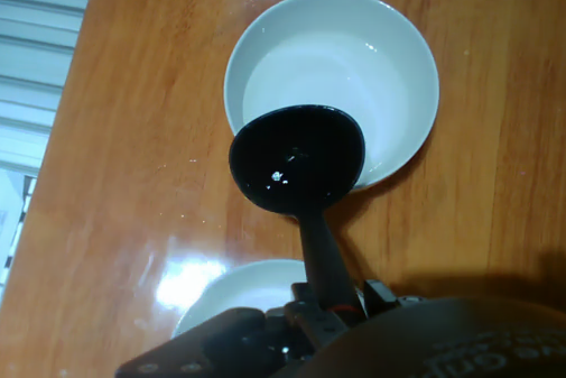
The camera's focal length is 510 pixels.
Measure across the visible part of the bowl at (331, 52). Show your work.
Real span ≈ 17.8 cm
Edge pixels: (241, 37), (432, 123)
Apparent span = √((432 - 241)² + (123 - 37)²) = 209 px
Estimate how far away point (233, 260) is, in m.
0.482
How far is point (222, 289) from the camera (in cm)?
41.7
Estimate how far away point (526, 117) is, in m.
0.498
